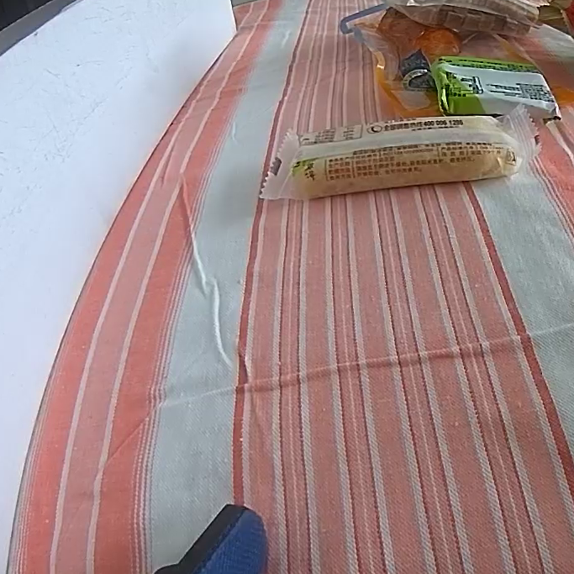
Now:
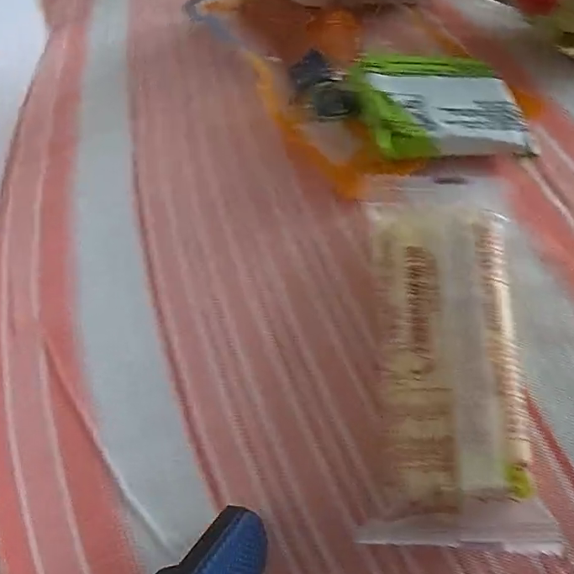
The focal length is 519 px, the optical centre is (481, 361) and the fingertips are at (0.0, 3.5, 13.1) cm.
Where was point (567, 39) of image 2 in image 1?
out of view
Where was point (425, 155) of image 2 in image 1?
[469, 106]
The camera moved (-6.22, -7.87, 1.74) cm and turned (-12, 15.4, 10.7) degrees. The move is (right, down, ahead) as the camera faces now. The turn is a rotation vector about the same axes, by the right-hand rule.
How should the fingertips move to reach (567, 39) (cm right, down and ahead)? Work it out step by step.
Match in image 1: out of view, so can't triangulate
Depth by eye ~ 16.8 cm
Right of the camera ~ 3.3 cm
Down from the camera ~ -12.2 cm
Offset = (right, down, depth) - fingertips = (3.3, -12.2, 16.8) - (0.0, 3.5, 13.1) = (3.3, -15.7, 3.7) cm
Would the fingertips close on that exact spot? no
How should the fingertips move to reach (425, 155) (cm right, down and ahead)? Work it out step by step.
Match in image 1: (469, 106)
Lens distortion: too large to triangulate
Depth by eye ~ 14.7 cm
Right of the camera ~ -1.7 cm
Down from the camera ~ -6.2 cm
Offset = (right, down, depth) - fingertips = (-1.7, -6.2, 14.7) - (0.0, 3.5, 13.1) = (-1.7, -9.7, 1.6) cm
Would the fingertips close on that exact spot? no
